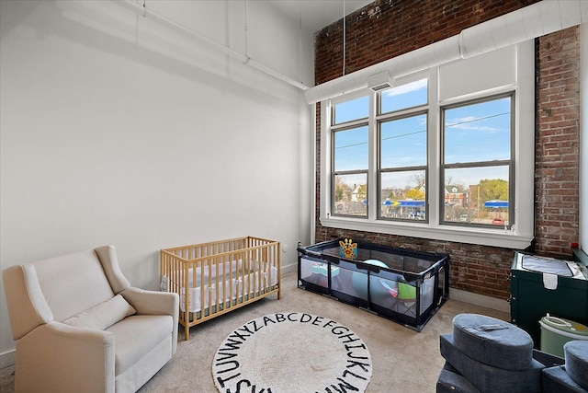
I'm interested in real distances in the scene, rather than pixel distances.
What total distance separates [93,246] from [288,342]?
2121mm

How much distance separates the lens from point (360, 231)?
177 inches

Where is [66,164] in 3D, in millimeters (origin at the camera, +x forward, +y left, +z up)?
(2500, 2114, 299)

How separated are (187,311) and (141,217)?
3.80 feet

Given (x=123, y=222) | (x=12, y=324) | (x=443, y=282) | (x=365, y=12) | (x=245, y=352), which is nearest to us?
(x=12, y=324)

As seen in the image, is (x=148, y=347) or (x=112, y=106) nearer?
(x=148, y=347)

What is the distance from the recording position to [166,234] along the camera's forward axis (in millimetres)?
3184

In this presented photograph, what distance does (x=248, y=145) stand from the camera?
4070 millimetres

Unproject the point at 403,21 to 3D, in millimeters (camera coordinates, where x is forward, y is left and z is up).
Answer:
(4000, -1633, 2597)

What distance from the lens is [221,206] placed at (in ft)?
12.3

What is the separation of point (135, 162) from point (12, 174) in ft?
3.11

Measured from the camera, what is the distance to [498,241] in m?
3.19

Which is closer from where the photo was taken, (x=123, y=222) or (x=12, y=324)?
(x=12, y=324)

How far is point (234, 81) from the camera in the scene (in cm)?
385

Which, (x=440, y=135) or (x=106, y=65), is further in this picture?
(x=440, y=135)

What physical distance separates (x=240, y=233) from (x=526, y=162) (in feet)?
12.0

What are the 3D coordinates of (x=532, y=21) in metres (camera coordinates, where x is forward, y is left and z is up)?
(2.35, -2.09, 1.53)

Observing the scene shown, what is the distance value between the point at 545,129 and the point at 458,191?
1104 millimetres

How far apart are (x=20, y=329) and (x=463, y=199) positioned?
4.57m

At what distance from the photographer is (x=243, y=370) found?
2.15m

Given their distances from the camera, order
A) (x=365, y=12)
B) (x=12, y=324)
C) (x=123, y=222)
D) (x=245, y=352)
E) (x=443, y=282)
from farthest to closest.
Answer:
(x=365, y=12)
(x=443, y=282)
(x=123, y=222)
(x=245, y=352)
(x=12, y=324)

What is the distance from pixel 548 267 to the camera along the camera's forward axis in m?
2.41

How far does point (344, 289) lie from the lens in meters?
3.48
